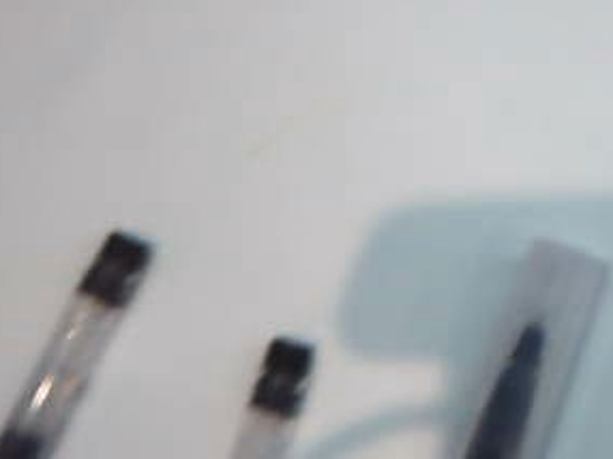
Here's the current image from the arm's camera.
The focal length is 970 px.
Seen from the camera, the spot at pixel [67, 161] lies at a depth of 0.178 m.
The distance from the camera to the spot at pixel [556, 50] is 0.155 m.
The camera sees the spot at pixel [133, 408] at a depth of 0.163 m.
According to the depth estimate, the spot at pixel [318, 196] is 0.162 m from the camera.
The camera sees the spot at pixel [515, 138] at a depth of 0.153 m.
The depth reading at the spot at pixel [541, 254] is 0.148 m.
